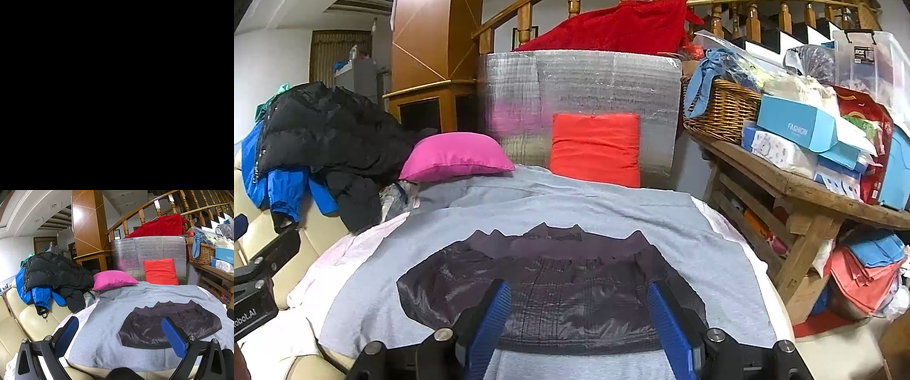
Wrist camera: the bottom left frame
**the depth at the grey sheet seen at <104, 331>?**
The distance between the lens and the grey sheet seen at <104, 331> is 49.8 centimeters.

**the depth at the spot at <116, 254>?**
The distance between the lens and the spot at <116, 254> is 130.1 centimeters.

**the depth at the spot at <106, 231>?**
The distance between the lens and the spot at <106, 231> is 127.6 centimeters.

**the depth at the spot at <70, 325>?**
The distance between the lens and the spot at <70, 325> is 9.0 centimeters.

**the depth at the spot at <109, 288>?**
The distance between the lens and the spot at <109, 288> is 89.4 centimeters.

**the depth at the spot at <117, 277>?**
The distance between the lens and the spot at <117, 277> is 86.1 centimeters.

